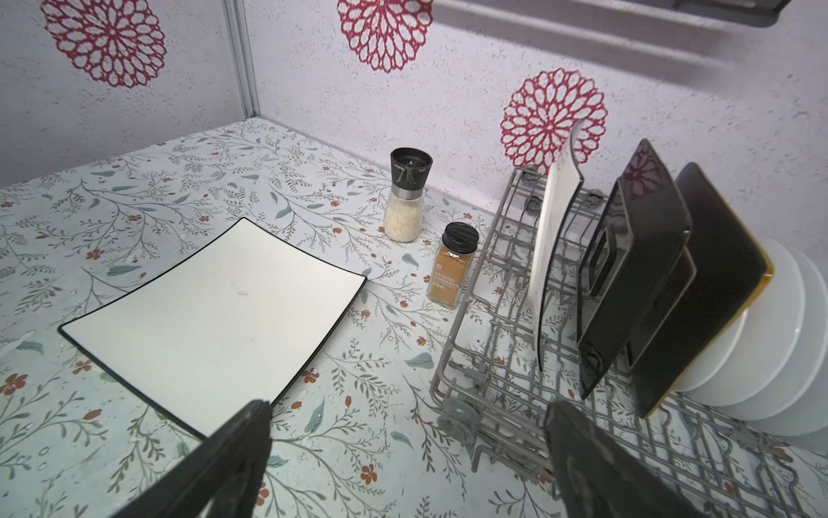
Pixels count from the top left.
Need the left-right offset of the orange spice jar wrt the fingertips.
(A) 5.6 cm to the right
(B) 5.6 cm to the left
A
What's the horizontal offset of the plate at pixel column 731, row 389 from the tool tip in this view?
(A) 30.7 cm to the left
(B) 30.7 cm to the right
B
